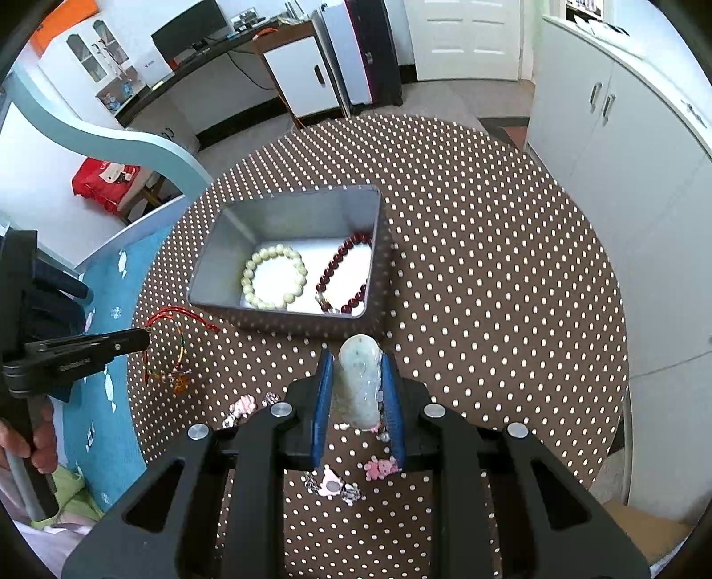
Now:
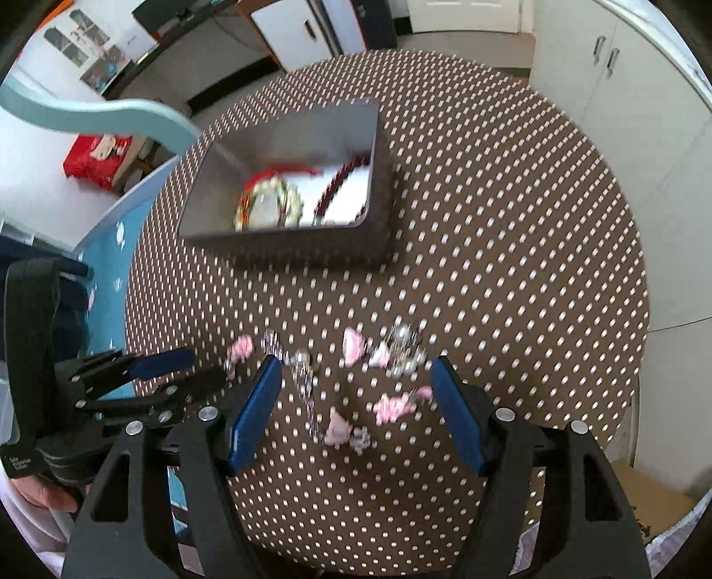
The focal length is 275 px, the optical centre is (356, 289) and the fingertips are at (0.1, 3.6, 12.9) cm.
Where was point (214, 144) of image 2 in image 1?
[224, 210]
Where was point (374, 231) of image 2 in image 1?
[371, 314]
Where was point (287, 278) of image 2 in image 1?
[289, 346]
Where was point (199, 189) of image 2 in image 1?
[208, 254]
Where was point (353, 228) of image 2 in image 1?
[352, 319]
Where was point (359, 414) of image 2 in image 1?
[350, 472]
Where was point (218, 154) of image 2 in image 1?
[228, 221]
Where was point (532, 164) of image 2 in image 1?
[523, 240]
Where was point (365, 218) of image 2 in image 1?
[363, 310]
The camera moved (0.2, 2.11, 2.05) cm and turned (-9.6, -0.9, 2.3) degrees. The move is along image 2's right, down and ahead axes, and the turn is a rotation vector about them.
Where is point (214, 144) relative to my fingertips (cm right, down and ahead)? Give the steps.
In image 1: (224, 210)
Lens distortion: too large to triangulate
Depth by eye ≈ 18.7 cm
Right of the camera ≈ -12.1 cm
Down from the camera ≈ -12.3 cm
Offset = (right, down, depth) - fingertips = (-12.1, -12.3, 18.7) - (0.1, 3.6, 12.9) = (-12.2, -15.9, 5.8) cm
Would closing now pinch that exact spot? no
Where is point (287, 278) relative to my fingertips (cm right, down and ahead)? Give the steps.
In image 1: (289, 346)
Lens distortion: too large to triangulate
Depth by eye ≈ 21.1 cm
Right of the camera ≈ -5.5 cm
Down from the camera ≈ -0.8 cm
Offset = (right, down, depth) - fingertips = (-5.5, -0.8, 21.1) - (0.1, 3.6, 12.9) = (-5.6, -4.4, 8.2) cm
Would closing now pinch that exact spot? no
